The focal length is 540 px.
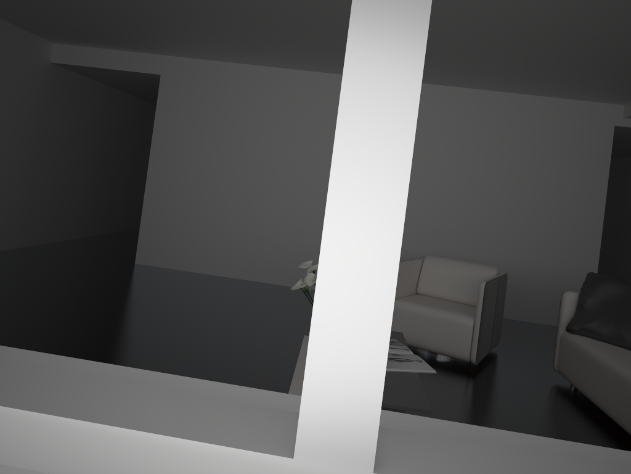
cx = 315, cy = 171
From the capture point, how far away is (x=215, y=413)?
622 millimetres

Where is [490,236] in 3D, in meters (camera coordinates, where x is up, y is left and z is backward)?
(-0.72, -1.95, -6.05)

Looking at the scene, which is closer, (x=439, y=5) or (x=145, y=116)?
(x=439, y=5)

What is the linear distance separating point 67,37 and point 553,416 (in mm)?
5996

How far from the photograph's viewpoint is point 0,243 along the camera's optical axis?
6131 millimetres

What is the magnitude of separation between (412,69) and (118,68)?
21.6 ft

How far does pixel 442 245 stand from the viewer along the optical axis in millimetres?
6102

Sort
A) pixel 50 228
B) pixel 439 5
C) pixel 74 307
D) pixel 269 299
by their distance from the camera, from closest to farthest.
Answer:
pixel 439 5 < pixel 74 307 < pixel 269 299 < pixel 50 228

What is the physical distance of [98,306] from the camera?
4396mm

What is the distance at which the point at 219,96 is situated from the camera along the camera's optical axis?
640 cm

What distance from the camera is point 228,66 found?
6405 millimetres

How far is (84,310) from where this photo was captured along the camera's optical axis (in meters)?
4.24

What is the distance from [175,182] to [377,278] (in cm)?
612

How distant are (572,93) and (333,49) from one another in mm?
2628

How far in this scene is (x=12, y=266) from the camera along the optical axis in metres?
5.42

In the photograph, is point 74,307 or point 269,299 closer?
point 74,307

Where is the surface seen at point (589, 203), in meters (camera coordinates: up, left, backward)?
(-0.35, -3.01, -5.97)

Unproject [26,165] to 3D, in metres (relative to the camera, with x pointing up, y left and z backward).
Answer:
(0.07, 3.41, -6.40)

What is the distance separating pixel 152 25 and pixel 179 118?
1487mm

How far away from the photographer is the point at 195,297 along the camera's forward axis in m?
5.11

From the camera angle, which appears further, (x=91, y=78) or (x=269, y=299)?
(x=91, y=78)

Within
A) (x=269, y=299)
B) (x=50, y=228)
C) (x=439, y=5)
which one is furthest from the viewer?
(x=50, y=228)

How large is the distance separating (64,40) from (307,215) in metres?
3.51
